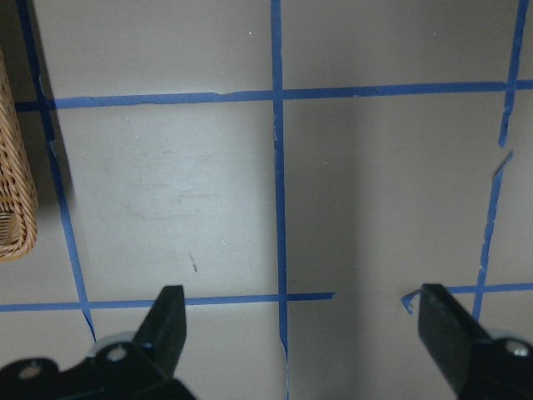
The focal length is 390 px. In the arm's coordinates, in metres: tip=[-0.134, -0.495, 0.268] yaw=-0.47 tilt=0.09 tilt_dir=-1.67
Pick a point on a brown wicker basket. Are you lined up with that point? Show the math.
Brown wicker basket: pixel (17, 187)
Spot straight below the gripper: (280, 162)
Gap right in the picture ≈ -0.245 m
Gap up in the picture ≈ -0.006 m
Picture right, in the arm's axes = (cos(yaw), sin(yaw)) = (cos(-0.47), sin(-0.47)) = (0.892, -0.453)
Picture up, in the arm's axes = (-sin(yaw), cos(yaw)) = (0.453, 0.892)
Move = gap right * picture right + gap up * picture up = -0.245 * (0.892, -0.453) + (-0.006) * (0.453, 0.892) = (-0.221, 0.106) m
Goal = tip + move = (-0.134, -0.495) + (-0.221, 0.106) = (-0.355, -0.389) m
Distance to move = sqrt((-0.221)^2 + 0.106^2) = 0.245 m
Lined up (within 0.02 m)? 0.245 >= 0.02, so no
